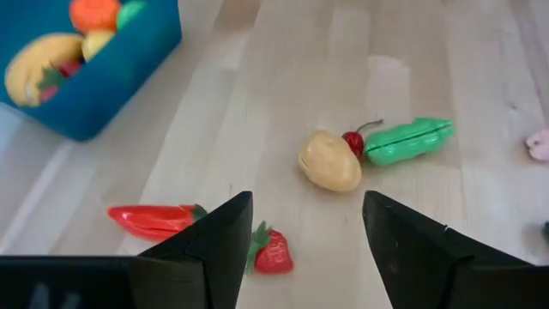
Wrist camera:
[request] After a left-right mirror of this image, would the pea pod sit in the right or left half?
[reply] left
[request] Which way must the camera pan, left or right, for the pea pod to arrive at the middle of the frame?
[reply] right
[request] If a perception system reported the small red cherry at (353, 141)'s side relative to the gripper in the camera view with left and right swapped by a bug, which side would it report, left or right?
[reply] left
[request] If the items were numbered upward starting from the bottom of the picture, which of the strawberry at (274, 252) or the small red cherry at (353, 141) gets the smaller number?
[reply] the strawberry
